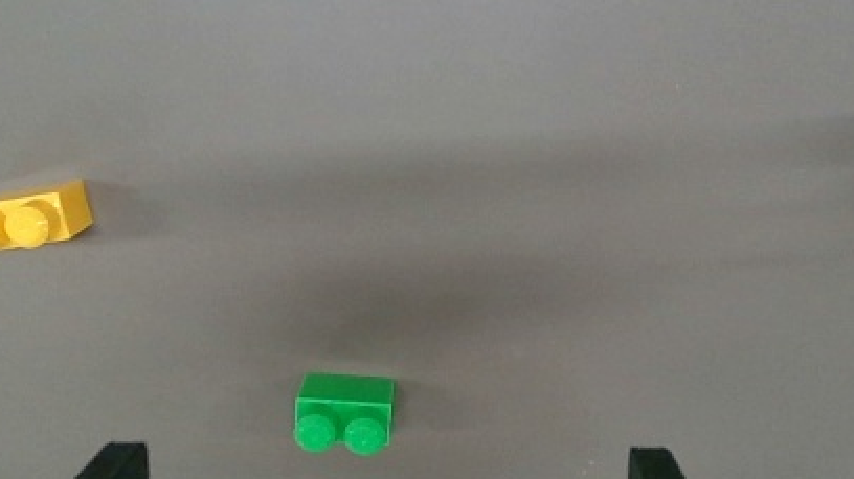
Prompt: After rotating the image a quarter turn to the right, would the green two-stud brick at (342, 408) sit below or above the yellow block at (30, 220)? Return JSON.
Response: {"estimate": "below"}

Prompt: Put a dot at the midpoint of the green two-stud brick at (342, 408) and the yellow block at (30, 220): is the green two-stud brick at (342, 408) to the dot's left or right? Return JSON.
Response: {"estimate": "right"}

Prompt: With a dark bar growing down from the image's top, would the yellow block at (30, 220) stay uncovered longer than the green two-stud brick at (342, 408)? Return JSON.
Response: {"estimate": "no"}

